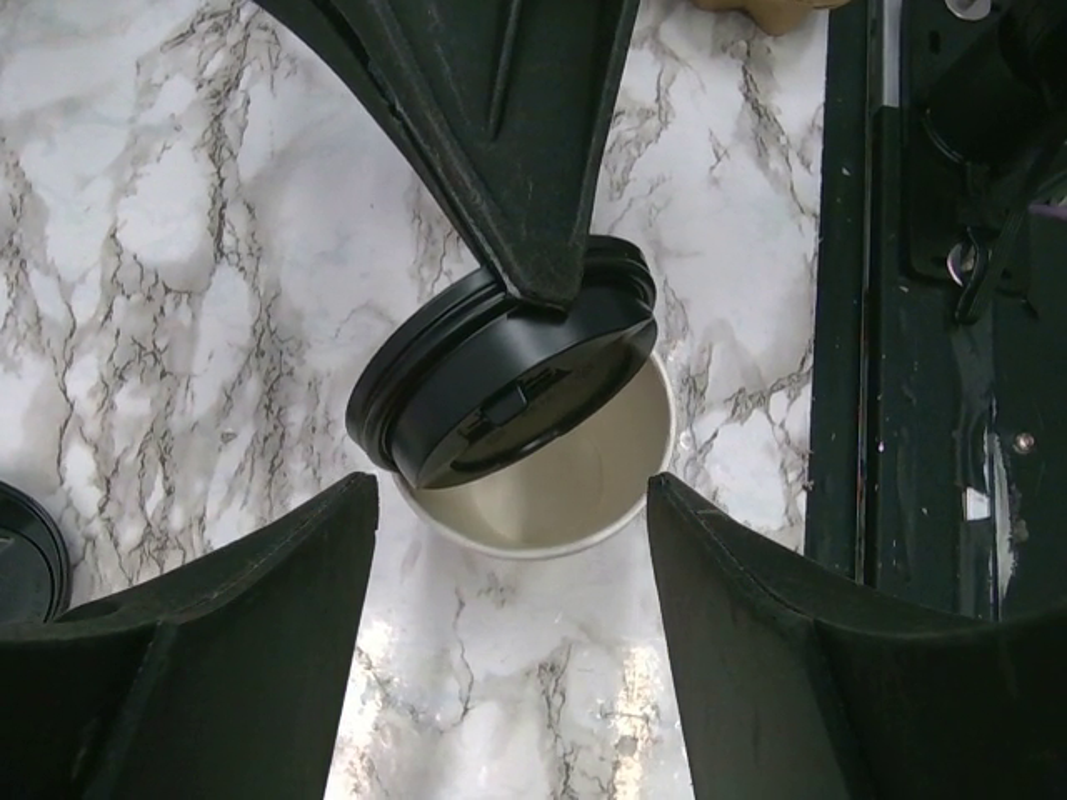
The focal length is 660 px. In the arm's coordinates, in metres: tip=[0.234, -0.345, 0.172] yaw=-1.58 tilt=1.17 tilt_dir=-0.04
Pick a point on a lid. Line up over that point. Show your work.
Lid: at (487, 375)
Going straight down, the gripper lands at: (496, 548)
Gap right in the image ≈ -0.006 m
Gap up in the image ≈ 0.022 m
Image right, in the arm's axes = (cos(yaw), sin(yaw)) = (cos(-1.58), sin(-1.58)) = (-0.009, -1.000)
Image up, in the arm's axes = (-sin(yaw), cos(yaw)) = (1.000, -0.009)
Move = gap right × image right + gap up × image up = -0.006 × (-0.009, -1.000) + 0.022 × (1.000, -0.009) = (0.022, 0.006) m
Target = tip + move = (0.234, -0.345) + (0.022, 0.006) = (0.256, -0.339) m
Length of the move = √(0.022² + 0.006²) = 0.023 m
Lined up already (within 0.02 m)? 0.023 ≥ 0.02, so no
